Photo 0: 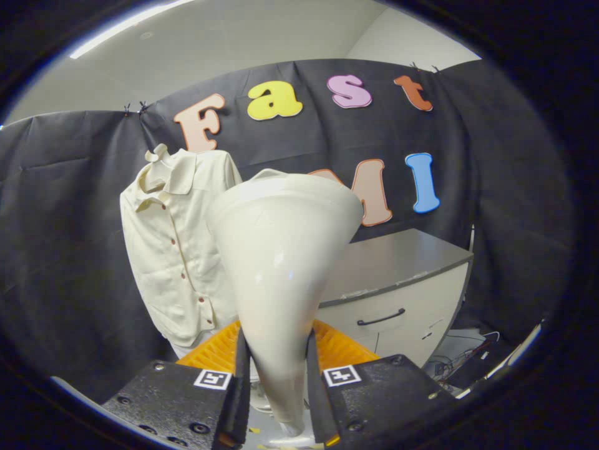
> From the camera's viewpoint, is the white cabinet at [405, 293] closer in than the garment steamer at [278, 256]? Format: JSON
{"estimate": false}
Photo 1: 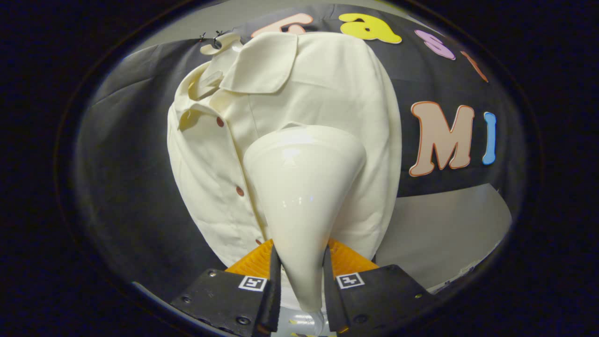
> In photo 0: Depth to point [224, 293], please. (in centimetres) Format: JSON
{"estimate_cm": 36.6}
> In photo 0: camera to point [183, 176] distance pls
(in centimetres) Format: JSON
{"estimate_cm": 35.1}
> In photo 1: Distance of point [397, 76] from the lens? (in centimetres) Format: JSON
{"estimate_cm": 33.1}
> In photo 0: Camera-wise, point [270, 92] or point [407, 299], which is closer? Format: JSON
{"estimate": "point [407, 299]"}
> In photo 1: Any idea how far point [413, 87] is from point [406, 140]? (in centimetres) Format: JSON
{"estimate_cm": 23.9}
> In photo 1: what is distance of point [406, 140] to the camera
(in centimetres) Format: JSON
{"estimate_cm": 44.5}
